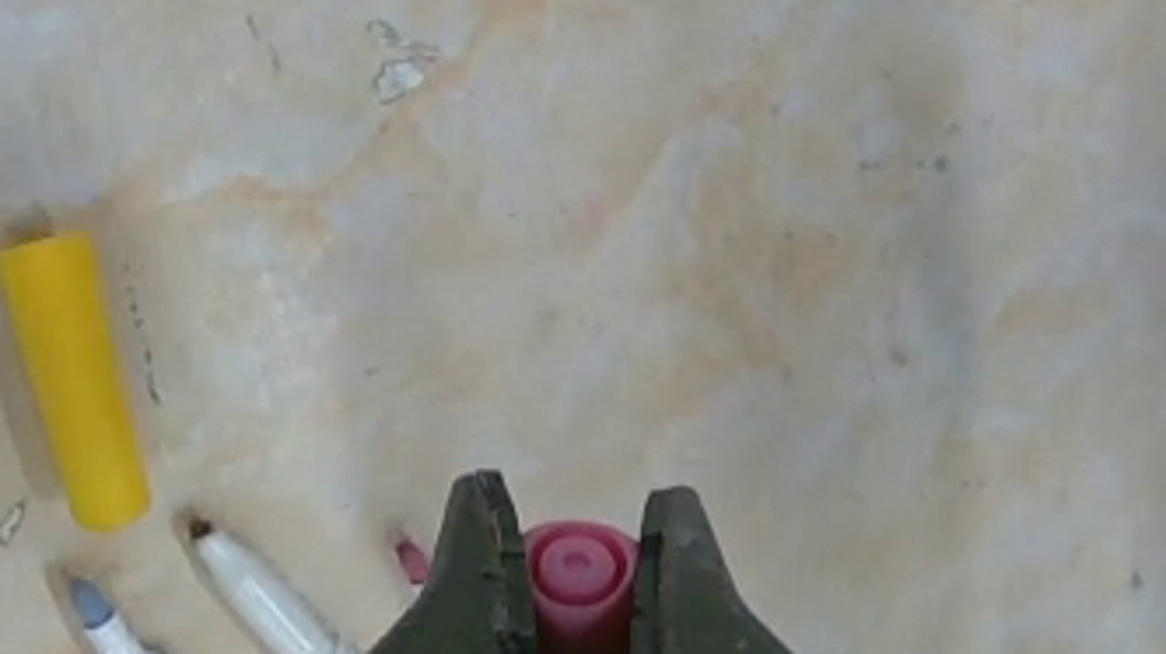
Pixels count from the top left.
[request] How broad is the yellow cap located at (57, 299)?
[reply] Approximately 1.1 cm
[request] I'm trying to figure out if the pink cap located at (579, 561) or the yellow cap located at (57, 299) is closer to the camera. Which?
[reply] The pink cap
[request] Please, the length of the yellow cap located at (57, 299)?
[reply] Approximately 4.1 cm
